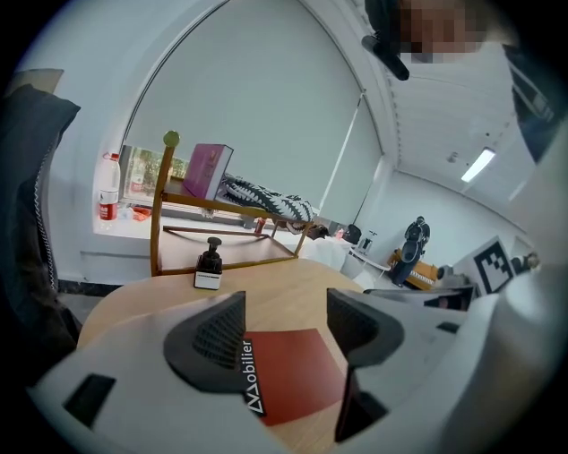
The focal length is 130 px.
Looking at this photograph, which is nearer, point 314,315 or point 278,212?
point 314,315

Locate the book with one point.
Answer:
(293,378)

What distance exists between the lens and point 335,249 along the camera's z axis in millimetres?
1393

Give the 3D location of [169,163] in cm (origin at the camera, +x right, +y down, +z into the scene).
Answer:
(-26.0, -14.4, 23.7)

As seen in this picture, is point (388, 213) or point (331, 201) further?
point (388, 213)

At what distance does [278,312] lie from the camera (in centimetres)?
33.6

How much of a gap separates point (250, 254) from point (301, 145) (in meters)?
0.977

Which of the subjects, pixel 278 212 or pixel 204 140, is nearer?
pixel 278 212

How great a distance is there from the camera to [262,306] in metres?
0.340

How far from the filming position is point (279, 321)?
31.3 cm

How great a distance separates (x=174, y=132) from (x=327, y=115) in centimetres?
142.8

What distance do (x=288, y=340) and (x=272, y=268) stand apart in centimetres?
34.2

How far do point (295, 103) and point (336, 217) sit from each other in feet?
5.303

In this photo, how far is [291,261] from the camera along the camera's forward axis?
696 millimetres

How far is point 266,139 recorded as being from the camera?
83.7 centimetres

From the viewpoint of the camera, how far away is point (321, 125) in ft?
3.520

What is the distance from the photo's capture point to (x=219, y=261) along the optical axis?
13.35 inches

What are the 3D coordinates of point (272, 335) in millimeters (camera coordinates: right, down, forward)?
(-23, 220, 232)
